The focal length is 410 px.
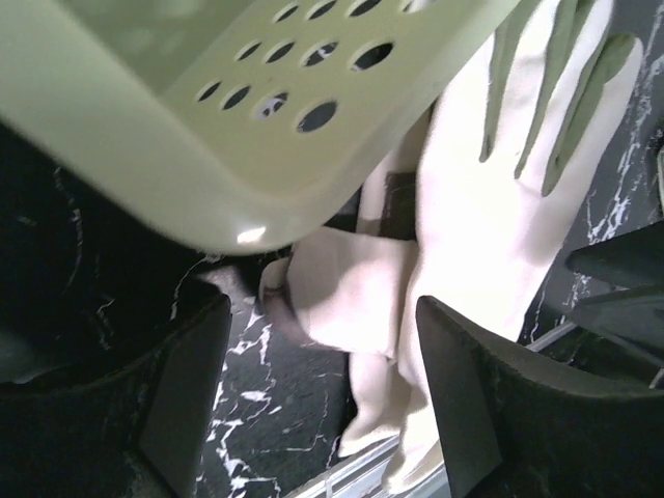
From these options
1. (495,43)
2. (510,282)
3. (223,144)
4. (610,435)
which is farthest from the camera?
(510,282)

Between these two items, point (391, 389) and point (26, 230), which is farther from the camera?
point (391, 389)

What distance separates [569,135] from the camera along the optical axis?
0.680 feet

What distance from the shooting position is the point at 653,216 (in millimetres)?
397

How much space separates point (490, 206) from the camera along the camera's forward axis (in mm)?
191

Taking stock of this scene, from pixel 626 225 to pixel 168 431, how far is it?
41.8 centimetres

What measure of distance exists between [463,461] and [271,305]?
78 millimetres

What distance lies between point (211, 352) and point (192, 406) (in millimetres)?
20

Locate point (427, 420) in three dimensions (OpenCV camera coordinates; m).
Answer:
(0.051, 0.082, 0.198)

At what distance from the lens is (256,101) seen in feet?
0.271

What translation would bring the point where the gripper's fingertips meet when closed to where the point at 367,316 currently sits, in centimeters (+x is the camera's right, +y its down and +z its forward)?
(1.8, 0.7, 1.6)

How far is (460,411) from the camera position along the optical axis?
10.3cm

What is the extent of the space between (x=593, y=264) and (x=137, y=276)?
0.250m

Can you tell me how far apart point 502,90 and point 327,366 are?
0.480 feet

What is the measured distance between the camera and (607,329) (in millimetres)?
199

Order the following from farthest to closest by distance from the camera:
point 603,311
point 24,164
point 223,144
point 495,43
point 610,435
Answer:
1. point 603,311
2. point 495,43
3. point 24,164
4. point 223,144
5. point 610,435

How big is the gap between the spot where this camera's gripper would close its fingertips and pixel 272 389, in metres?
0.059

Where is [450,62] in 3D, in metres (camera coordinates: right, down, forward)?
(0.020, -0.030, 0.063)

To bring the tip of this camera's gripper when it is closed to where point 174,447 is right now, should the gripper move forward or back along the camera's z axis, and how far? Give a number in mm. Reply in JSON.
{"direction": "back", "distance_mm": 51}

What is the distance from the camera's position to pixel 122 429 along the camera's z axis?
0.243 feet

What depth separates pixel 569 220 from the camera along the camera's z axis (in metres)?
0.233

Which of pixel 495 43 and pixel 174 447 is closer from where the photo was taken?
pixel 174 447

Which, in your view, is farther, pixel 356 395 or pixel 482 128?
pixel 356 395

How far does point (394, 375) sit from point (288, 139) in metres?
0.167

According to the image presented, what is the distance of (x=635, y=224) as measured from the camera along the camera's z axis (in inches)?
14.83

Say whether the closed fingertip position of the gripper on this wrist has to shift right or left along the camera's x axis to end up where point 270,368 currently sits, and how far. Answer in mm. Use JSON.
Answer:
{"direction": "left", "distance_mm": 23}

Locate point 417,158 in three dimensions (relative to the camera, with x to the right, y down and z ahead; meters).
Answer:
(0.038, -0.038, 0.165)
